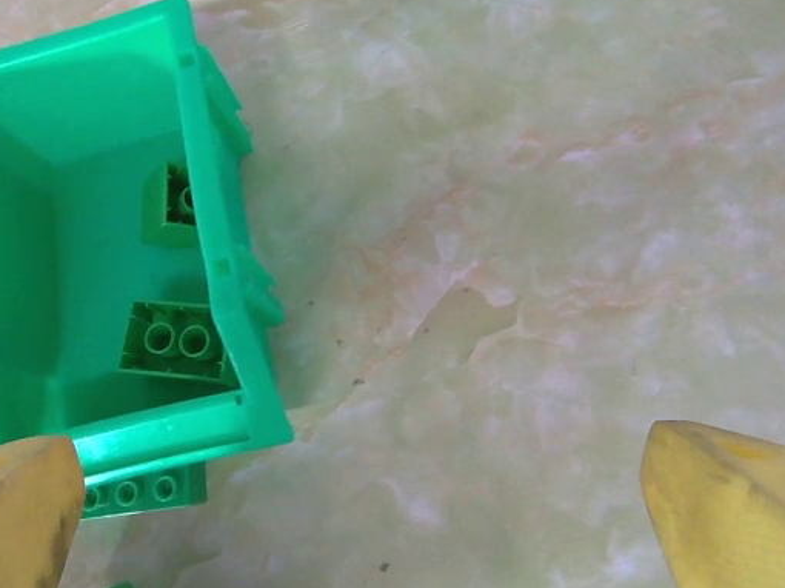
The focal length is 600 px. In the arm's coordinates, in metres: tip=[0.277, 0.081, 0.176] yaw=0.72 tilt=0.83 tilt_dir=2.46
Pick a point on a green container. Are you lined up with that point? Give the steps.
Green container: at (93, 304)
Going straight down, the gripper lands at: (434, 462)
Offset right in the image: about -0.159 m
Offset up in the image: about 0.074 m
Image right, in the arm's axes = (cos(yaw), sin(yaw)) = (cos(0.72), sin(0.72)) = (0.752, 0.659)
Image up, in the arm's axes = (-sin(yaw), cos(yaw)) = (-0.659, 0.752)
Move = offset right * image right + offset up * image up = -0.159 * (0.752, 0.659) + 0.074 * (-0.659, 0.752) = (-0.168, -0.049) m
Target = tip + move = (0.277, 0.081) + (-0.168, -0.049) = (0.109, 0.032) m
Distance to move = sqrt((-0.168)^2 + (-0.049)^2) = 0.175 m
Lined up (within 0.02 m)? 0.175 >= 0.02, so no
